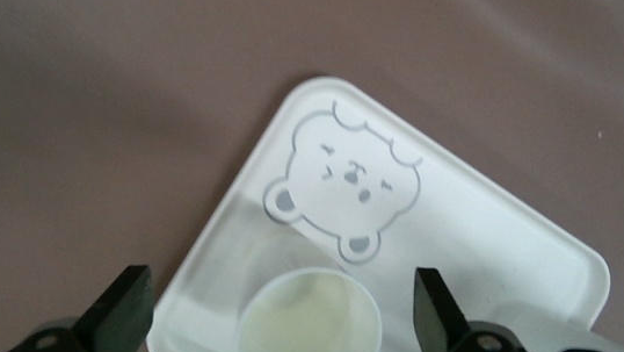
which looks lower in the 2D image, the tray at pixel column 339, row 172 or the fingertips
the fingertips
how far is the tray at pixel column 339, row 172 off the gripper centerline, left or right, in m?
right 0.029 m
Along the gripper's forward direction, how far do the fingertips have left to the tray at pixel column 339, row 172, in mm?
146 mm
